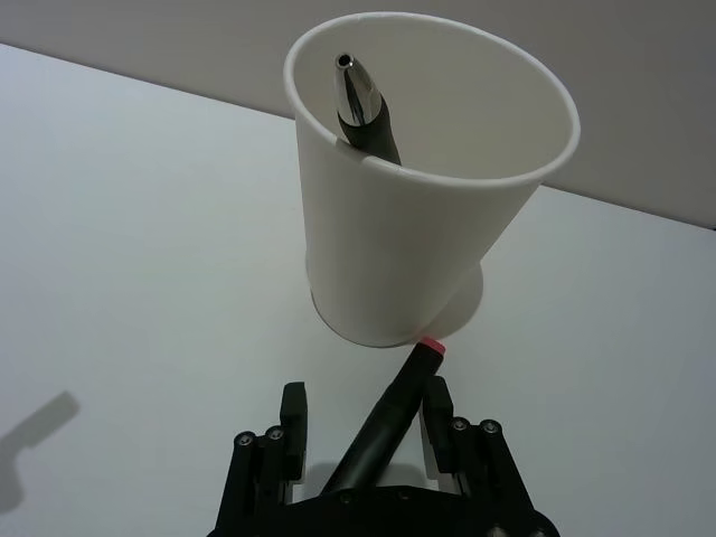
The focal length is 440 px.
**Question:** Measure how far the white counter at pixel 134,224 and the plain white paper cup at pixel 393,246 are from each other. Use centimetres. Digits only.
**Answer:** 16.9

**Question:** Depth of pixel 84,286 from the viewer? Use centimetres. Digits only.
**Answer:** 21.9

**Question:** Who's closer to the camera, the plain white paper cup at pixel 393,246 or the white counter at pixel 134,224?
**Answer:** plain white paper cup

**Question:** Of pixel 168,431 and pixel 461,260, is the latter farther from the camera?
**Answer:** No.

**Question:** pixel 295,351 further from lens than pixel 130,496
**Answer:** Yes.

